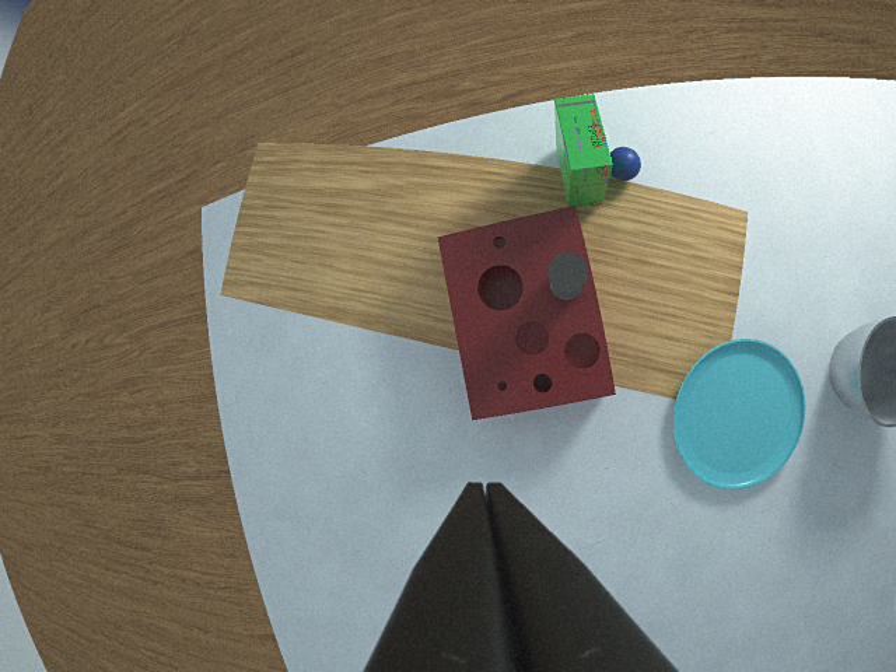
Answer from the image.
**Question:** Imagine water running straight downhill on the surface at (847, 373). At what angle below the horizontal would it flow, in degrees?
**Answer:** ~83°

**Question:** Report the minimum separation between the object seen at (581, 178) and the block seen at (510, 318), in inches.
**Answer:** ~0.5in

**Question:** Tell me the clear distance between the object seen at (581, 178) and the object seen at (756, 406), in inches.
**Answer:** ~7.1in

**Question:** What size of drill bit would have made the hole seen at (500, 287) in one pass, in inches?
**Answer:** ~1.6in

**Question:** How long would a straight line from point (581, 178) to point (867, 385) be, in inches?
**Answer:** ~15.7in

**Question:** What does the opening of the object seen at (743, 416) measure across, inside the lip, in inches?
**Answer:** ~5.9in

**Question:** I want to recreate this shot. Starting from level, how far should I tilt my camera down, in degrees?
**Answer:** ~76°

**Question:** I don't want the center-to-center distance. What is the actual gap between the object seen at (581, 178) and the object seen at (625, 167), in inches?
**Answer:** ~0.5in

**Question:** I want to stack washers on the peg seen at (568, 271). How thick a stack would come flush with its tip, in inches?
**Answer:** ~2.6in

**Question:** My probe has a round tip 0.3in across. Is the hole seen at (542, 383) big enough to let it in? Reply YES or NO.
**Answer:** YES

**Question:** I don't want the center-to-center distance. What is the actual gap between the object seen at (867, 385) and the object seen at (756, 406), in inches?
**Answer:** ~1.5in

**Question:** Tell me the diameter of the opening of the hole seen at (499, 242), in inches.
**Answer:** ~0.4in

